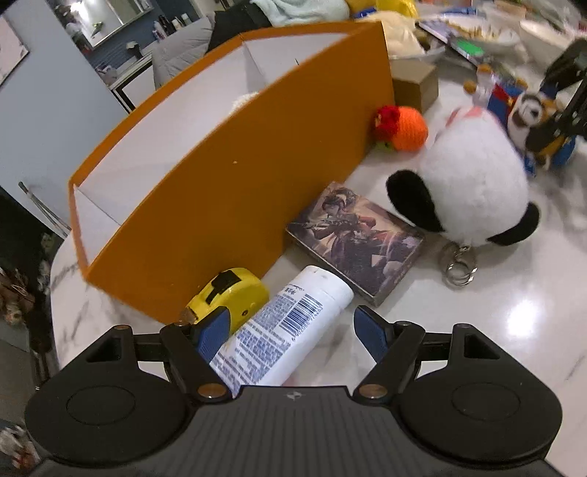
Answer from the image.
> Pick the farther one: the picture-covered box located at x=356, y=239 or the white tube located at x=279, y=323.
The picture-covered box, I'd say.
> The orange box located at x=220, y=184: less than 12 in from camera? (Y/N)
Y.
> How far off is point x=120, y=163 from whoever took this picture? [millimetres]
It's about 267 mm away.
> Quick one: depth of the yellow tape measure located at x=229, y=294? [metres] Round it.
Close to 0.16 m.
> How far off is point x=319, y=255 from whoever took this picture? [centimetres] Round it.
I'd estimate 18 cm.
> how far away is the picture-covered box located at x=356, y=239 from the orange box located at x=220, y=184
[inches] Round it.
Best guess: 4 in.
